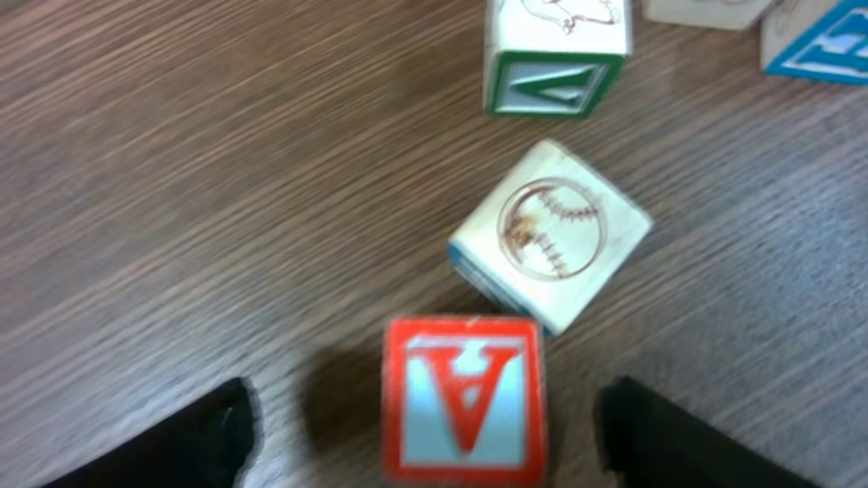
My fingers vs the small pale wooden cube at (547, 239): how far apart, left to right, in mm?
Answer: Right: 24 millimetres
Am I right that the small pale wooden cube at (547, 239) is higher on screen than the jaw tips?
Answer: Yes
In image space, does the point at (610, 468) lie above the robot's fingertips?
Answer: No
